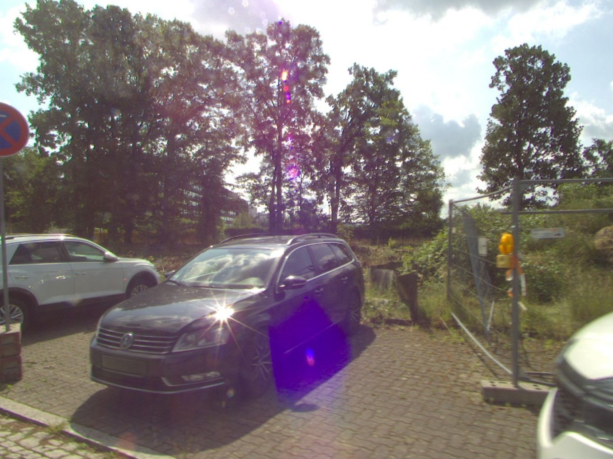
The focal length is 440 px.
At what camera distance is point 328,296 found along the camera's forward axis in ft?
19.1

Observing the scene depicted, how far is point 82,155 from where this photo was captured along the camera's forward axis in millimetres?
49682

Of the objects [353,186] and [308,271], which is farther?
[353,186]

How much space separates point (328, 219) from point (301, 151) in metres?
8.46

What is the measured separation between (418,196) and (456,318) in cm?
4247

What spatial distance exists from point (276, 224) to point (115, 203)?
61.9 feet

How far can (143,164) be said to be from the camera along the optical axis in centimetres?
4785

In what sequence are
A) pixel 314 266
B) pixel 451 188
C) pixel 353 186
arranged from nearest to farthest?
pixel 314 266 < pixel 451 188 < pixel 353 186

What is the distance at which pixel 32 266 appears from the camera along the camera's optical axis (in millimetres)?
6959

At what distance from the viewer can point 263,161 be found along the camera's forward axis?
55.7m

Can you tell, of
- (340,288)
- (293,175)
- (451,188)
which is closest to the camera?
(340,288)

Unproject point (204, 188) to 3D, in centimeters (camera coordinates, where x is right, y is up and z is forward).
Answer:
(-1116, 429, 4848)

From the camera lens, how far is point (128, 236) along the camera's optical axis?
167 feet

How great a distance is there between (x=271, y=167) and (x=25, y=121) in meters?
47.1

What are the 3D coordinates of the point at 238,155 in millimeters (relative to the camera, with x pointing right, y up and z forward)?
(-7913, 8287, 51433)

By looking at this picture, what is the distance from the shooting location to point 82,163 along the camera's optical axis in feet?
162

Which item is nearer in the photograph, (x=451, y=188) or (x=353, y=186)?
(x=451, y=188)

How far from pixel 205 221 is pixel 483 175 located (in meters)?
33.8

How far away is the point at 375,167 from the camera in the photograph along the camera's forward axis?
4652cm

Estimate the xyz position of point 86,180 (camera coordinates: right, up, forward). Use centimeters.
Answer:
(-2595, 555, 5182)

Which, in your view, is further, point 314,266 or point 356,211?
point 356,211

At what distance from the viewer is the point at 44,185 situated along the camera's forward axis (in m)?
55.4

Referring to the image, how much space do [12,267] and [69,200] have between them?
58786mm
